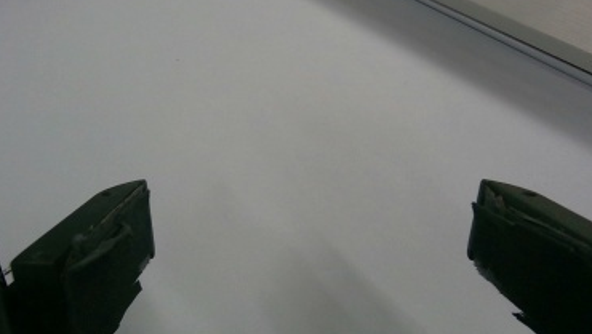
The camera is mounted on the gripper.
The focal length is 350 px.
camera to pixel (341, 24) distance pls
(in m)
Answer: 0.244
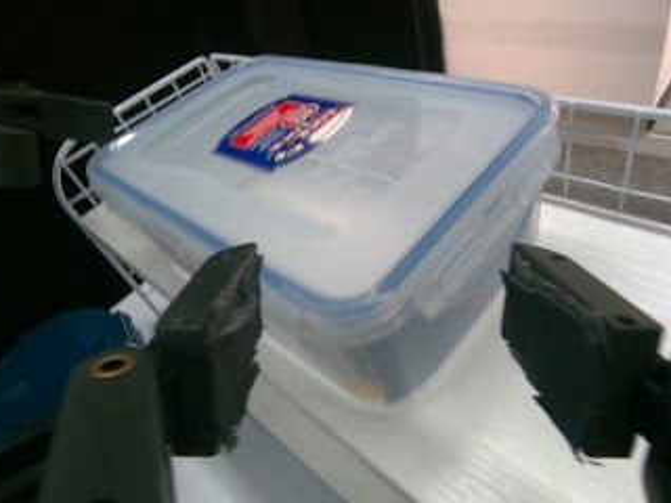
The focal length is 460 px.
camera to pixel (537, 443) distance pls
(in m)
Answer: 0.145
